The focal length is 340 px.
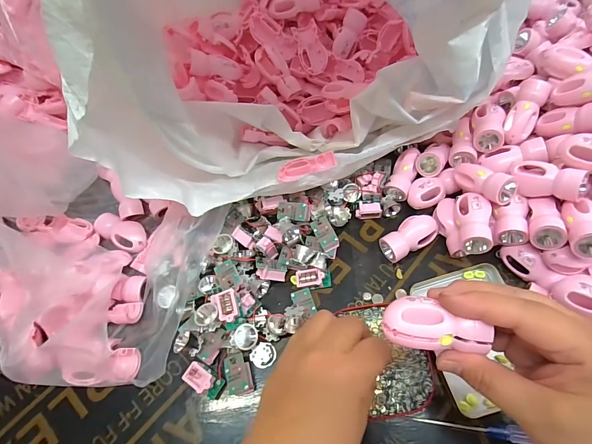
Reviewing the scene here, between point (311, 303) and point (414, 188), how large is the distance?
0.577ft

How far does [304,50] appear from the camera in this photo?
42.4 cm

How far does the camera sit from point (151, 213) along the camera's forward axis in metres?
0.424

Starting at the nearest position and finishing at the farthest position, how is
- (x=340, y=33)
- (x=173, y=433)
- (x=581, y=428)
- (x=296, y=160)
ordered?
(x=581, y=428), (x=173, y=433), (x=296, y=160), (x=340, y=33)

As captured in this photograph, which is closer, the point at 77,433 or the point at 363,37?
the point at 77,433

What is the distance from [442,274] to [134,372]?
1.068 feet

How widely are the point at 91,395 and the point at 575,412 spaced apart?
390mm

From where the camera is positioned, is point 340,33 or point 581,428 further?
point 340,33

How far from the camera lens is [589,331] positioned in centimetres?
16.7

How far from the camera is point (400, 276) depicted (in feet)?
1.168

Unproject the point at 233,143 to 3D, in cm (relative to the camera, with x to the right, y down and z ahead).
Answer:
(-7.5, -9.8, 42.5)

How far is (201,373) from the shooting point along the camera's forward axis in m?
0.331

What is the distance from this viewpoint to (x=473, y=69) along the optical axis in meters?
0.264

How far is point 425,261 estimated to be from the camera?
0.360 metres

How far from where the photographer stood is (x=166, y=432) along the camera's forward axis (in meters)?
0.318

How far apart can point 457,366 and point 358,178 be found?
238 mm

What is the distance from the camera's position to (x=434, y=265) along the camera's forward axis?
357 mm

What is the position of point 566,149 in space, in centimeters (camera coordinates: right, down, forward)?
(25.8, -6.9, 29.6)

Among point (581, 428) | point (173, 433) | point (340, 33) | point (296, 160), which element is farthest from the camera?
point (340, 33)

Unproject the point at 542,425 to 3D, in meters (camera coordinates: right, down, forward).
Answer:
(0.135, 0.112, 0.172)

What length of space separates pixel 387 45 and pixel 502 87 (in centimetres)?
14.9

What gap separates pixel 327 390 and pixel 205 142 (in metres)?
0.247

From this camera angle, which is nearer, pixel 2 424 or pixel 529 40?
pixel 2 424
